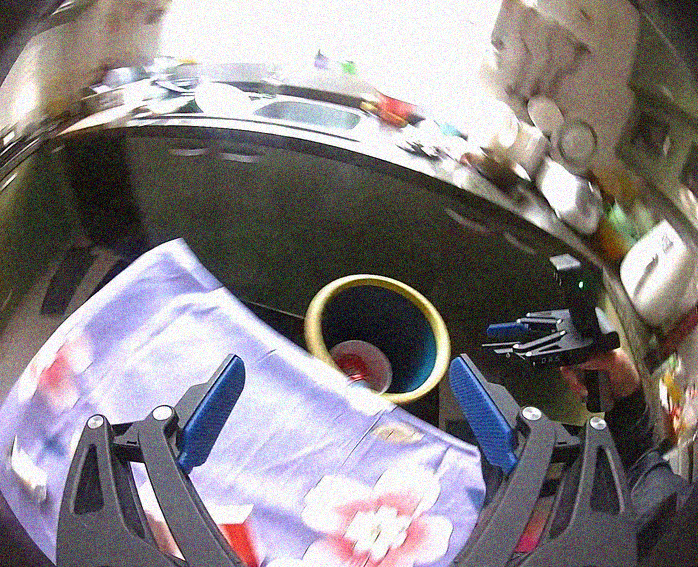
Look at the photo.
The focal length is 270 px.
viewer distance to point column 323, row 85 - 876 mm
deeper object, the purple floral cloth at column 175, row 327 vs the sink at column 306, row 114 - The sink
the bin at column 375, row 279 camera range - 477 mm
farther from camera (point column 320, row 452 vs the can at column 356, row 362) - The can at column 356, row 362
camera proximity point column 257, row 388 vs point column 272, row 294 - Point column 257, row 388
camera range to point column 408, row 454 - 248 mm
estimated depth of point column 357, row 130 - 678 mm
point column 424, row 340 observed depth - 461 mm
